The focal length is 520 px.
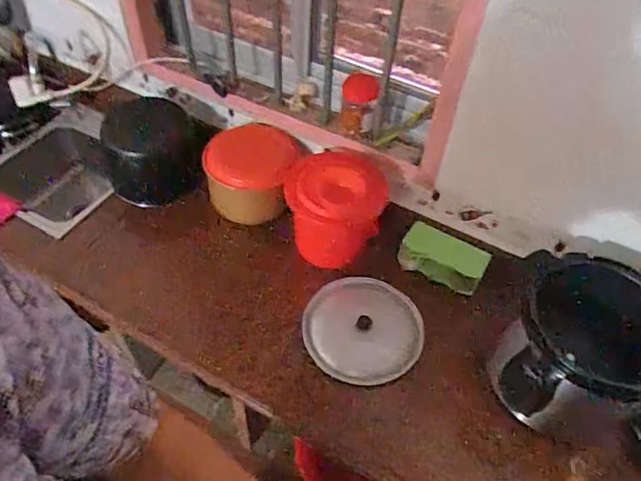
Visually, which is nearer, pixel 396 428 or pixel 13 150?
pixel 396 428

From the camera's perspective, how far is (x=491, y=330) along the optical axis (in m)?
1.159

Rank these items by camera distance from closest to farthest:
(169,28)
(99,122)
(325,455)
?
(325,455) < (169,28) < (99,122)

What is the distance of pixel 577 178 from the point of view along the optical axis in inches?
44.20

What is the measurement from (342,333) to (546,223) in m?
0.531

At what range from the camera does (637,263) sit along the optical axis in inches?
44.82

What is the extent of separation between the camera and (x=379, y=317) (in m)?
1.179

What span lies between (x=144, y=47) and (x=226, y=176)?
0.372 m

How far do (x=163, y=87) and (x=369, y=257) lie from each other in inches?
26.57

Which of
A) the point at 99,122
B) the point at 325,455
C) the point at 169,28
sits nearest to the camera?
the point at 325,455

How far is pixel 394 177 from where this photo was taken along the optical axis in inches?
48.65

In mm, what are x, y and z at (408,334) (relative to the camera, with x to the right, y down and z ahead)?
(197, 208, 1162)

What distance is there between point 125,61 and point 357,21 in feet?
2.359

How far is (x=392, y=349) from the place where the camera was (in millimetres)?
1150

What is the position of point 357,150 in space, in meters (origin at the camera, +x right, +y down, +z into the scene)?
(0.086, -0.208, 1.215)

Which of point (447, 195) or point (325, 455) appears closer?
point (325, 455)

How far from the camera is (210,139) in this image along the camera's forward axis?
134.0 cm

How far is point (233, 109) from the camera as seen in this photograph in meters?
1.282

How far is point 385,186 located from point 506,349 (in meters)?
0.452

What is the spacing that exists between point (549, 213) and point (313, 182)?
53.8cm

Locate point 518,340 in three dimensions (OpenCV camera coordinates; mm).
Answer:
(410, 206, 1083)

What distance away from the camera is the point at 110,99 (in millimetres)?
1396
